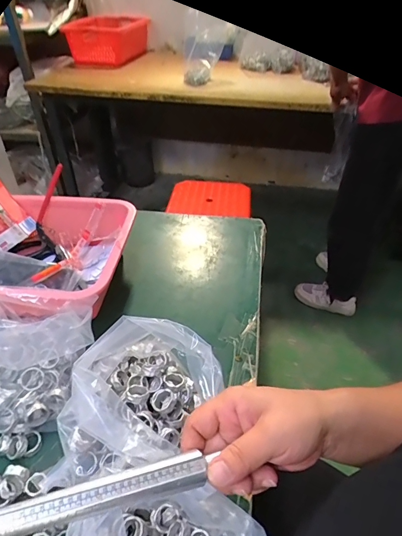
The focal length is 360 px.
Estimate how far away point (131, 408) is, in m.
0.27
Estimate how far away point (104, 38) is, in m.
1.43
